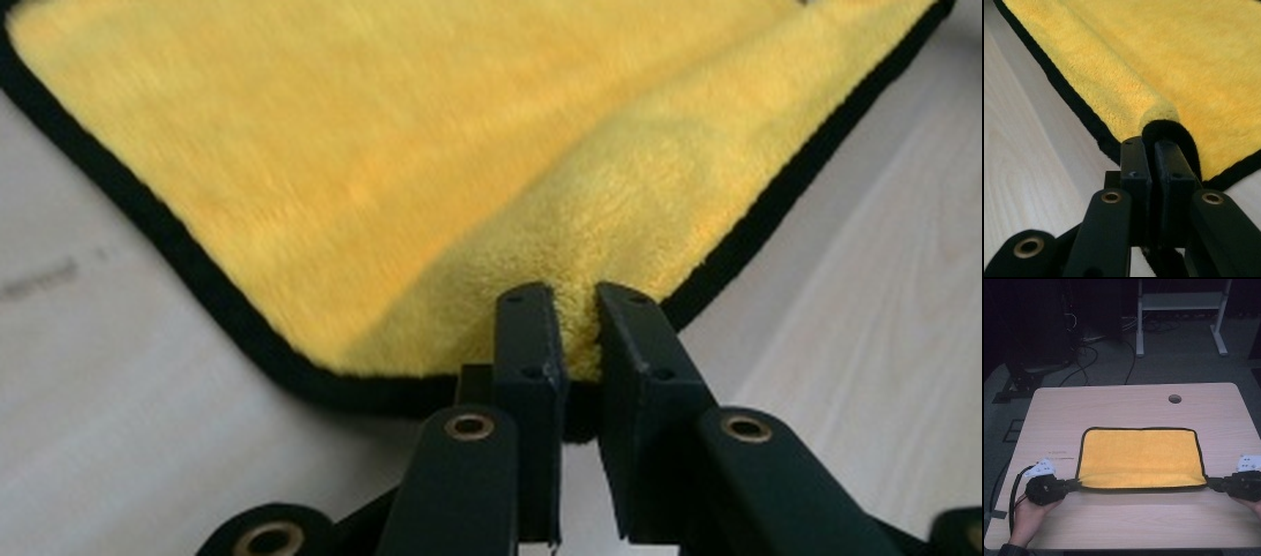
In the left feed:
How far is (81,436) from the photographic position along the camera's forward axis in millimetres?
139

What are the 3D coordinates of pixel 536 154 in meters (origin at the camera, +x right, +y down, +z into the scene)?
(0.018, -0.047, 0.229)

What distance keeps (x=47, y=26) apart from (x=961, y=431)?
34.4cm

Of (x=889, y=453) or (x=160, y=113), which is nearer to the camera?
(x=889, y=453)

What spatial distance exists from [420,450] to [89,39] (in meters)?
0.230

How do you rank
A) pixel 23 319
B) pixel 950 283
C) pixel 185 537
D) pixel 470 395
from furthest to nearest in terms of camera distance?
pixel 950 283 > pixel 23 319 > pixel 185 537 > pixel 470 395

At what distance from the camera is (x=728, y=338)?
193 mm

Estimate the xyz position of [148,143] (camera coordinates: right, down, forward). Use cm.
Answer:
(-10.9, -4.3, 19.5)

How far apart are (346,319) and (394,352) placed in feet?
0.063

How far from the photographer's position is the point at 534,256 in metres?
0.127

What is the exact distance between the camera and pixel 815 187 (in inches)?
9.97

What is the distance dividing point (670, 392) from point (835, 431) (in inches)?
5.42

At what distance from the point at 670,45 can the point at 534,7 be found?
72 mm

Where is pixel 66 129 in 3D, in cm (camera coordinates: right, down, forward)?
(-13.2, -4.6, 19.3)

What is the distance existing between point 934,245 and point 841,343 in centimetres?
8.9

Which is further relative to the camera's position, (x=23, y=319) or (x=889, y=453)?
(x=889, y=453)

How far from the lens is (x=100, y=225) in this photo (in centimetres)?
17.3

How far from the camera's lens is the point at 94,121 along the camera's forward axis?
0.645 ft

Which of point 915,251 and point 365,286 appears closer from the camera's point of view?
point 365,286

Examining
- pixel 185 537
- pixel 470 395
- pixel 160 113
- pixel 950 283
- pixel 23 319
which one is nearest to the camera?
pixel 470 395

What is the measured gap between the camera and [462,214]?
20.3 centimetres

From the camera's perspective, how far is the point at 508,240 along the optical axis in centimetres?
13.9

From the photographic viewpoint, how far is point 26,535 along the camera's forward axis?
125 mm
